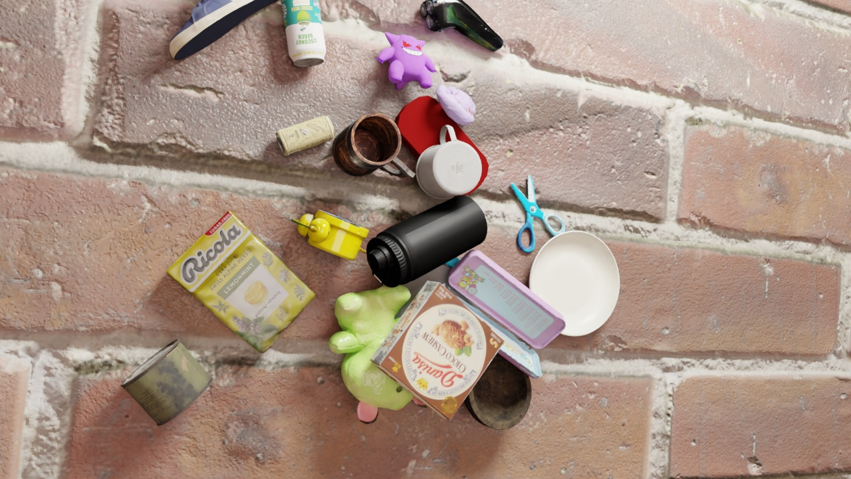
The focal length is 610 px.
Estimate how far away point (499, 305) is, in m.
0.92
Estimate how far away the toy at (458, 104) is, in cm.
96.8
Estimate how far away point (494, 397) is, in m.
0.97
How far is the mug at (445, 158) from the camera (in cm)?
92.4
